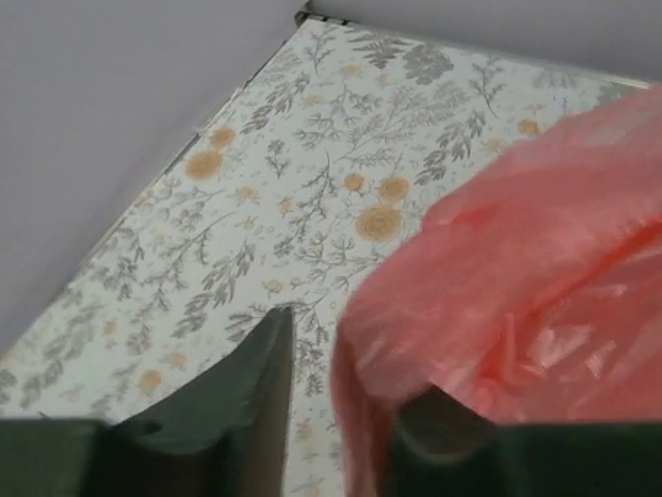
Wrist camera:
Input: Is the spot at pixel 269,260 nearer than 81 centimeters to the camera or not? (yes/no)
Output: Yes.
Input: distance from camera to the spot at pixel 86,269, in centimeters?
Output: 53.7 centimeters.
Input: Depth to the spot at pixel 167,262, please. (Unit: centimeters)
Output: 52.5 centimeters.
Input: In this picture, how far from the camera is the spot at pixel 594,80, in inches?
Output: 22.1 inches.
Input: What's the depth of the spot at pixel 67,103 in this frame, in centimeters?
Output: 49.5 centimeters.
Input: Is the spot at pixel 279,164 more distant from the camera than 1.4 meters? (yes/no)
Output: No.
